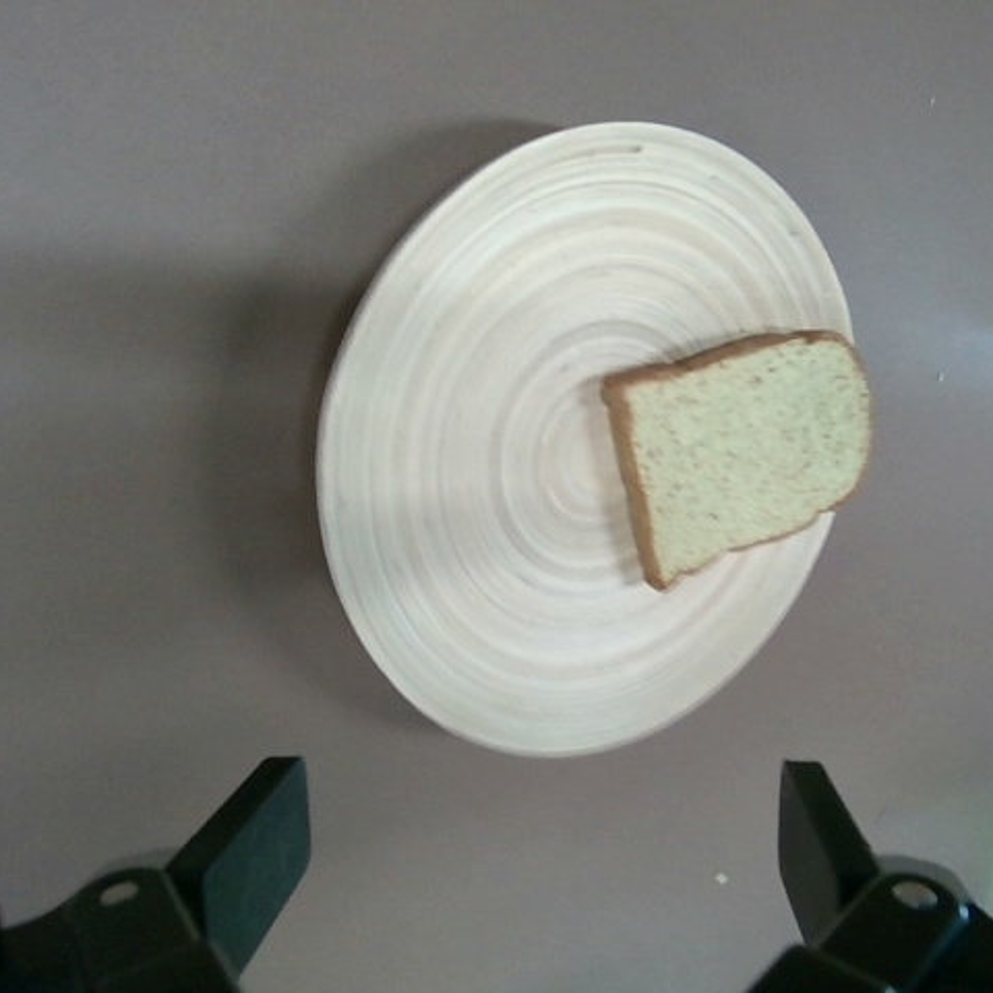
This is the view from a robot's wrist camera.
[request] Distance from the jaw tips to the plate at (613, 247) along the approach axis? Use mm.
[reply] 219
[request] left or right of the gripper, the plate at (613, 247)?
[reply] right
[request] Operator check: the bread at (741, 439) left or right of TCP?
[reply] right
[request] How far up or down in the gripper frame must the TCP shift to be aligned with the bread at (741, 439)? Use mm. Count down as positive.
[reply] -74
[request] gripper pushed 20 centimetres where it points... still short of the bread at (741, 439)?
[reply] Yes
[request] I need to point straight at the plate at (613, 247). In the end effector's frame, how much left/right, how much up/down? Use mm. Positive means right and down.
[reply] 19, -162
